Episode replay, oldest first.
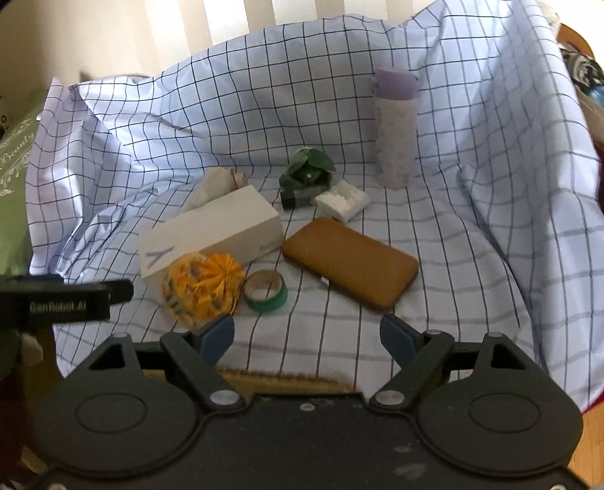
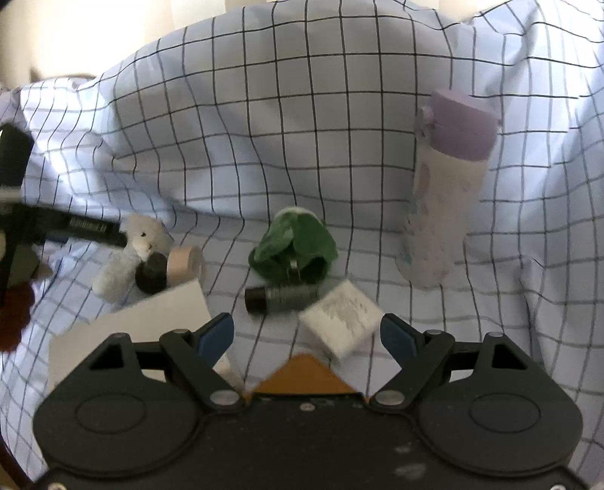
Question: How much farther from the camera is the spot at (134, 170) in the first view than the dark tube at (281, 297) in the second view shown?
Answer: 9.4 inches.

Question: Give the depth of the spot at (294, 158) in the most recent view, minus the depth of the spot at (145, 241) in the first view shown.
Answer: -1.8 inches.

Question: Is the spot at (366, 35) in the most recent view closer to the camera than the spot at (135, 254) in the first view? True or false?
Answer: True.

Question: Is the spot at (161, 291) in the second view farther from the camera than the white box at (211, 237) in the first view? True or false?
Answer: False.

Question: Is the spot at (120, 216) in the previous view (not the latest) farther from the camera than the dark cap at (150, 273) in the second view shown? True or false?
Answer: True.

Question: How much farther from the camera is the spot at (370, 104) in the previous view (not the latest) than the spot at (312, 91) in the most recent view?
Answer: 7.2 inches.

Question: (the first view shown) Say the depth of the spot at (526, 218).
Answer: 10.2 inches.

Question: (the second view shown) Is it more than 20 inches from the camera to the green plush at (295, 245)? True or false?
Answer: False.

